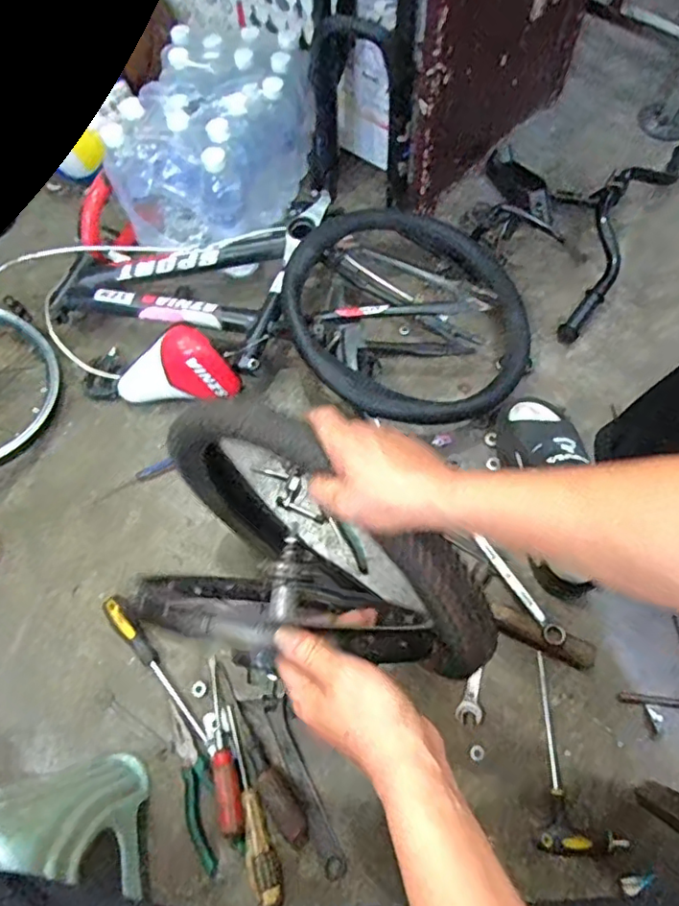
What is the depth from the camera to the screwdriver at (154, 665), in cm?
73.5
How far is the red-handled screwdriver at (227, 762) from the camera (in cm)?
68.5
